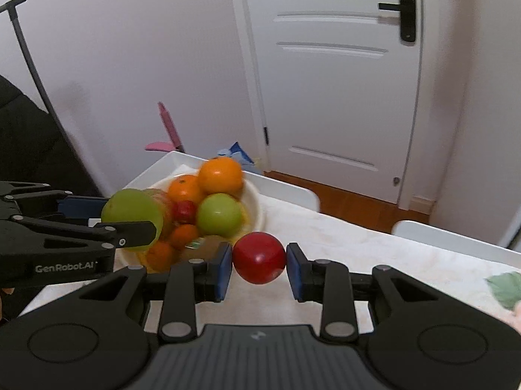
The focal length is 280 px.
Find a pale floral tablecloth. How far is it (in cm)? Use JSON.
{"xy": [421, 271], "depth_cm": 26.5}
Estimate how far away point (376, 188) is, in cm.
132.4
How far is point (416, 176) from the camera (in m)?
1.145
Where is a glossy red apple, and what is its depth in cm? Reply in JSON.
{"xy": [259, 258], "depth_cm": 13.5}
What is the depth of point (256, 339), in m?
0.054
